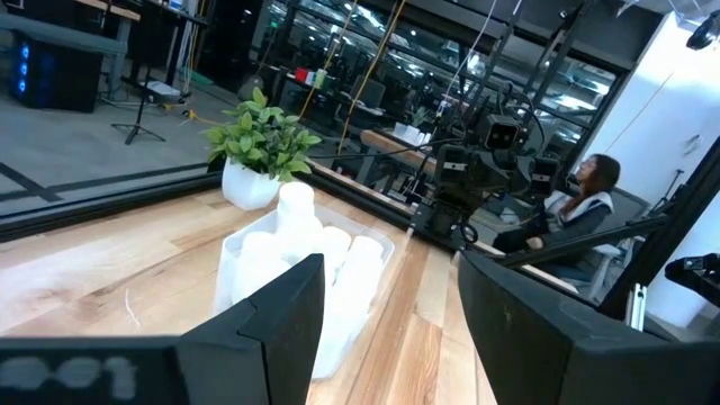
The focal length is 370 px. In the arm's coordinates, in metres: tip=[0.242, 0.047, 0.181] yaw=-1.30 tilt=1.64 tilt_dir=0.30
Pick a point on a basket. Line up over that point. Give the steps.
Basket: pixel (378, 250)
Where the gripper would land: below the picture
Gap right in the picture ≈ 0.055 m
Gap up in the picture ≈ 0.302 m
Picture right, in the arm's axes = (cos(yaw), sin(yaw)) = (cos(-1.30), sin(-1.30)) = (0.267, -0.964)
Picture up, in the arm's axes = (-sin(yaw), cos(yaw)) = (0.964, 0.267)
Move = gap right · picture right + gap up · picture up = 0.055 · (0.267, -0.964) + 0.302 · (0.964, 0.267) = (0.306, 0.028) m
Goal = tip + move = (0.242, 0.047) + (0.306, 0.028) = (0.548, 0.075) m
Length of the move = √(0.306² + 0.028²) = 0.307 m
Lined up before moving (within 0.02 m)? 0.307 ≥ 0.02, so no
